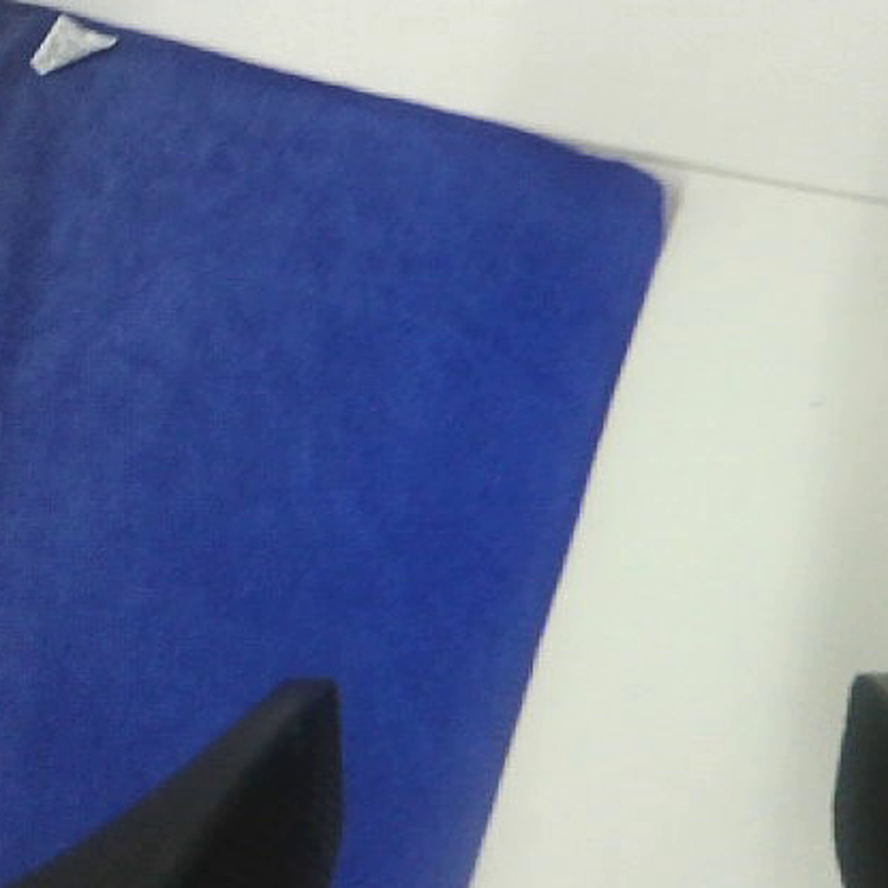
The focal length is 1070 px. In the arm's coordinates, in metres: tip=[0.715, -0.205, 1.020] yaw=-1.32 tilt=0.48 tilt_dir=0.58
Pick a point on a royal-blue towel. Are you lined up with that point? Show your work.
Royal-blue towel: at (266, 343)
Going straight down, the gripper lands at: (692, 630)
Offset right in the picture ~ -0.162 m
Offset up in the picture ~ 0.108 m
Picture right, in the arm's axes = (cos(yaw), sin(yaw)) = (cos(-1.32), sin(-1.32)) = (0.248, -0.969)
Picture up, in the arm's axes = (-sin(yaw), cos(yaw)) = (0.969, 0.248)
Move = offset right * picture right + offset up * picture up = -0.162 * (0.248, -0.969) + 0.108 * (0.969, 0.248) = (0.064, 0.184) m
New position = tip + move = (0.715, -0.205) + (0.064, 0.184) = (0.779, -0.021) m
Length of the move = sqrt(0.064**2 + 0.184**2) = 0.195 m
Lined up (within 0.02 m)? 0.195 >= 0.02, so no
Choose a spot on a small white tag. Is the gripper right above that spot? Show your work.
Small white tag: at (69, 41)
Going straight down, the gripper lands at: (692, 630)
Offset right in the picture ~ -0.254 m
Offset up in the picture ~ 0.235 m
Picture right, in the arm's axes = (cos(yaw), sin(yaw)) = (cos(-1.32), sin(-1.32)) = (0.248, -0.969)
Picture up, in the arm's axes = (-sin(yaw), cos(yaw)) = (0.969, 0.248)
Move = offset right * picture right + offset up * picture up = -0.254 * (0.248, -0.969) + 0.235 * (0.969, 0.248) = (0.165, 0.304) m
New position = tip + move = (0.715, -0.205) + (0.165, 0.304) = (0.880, 0.099) m
Length of the move = sqrt(0.165**2 + 0.304**2) = 0.346 m
Lined up (within 0.02 m)? 0.346 >= 0.02, so no
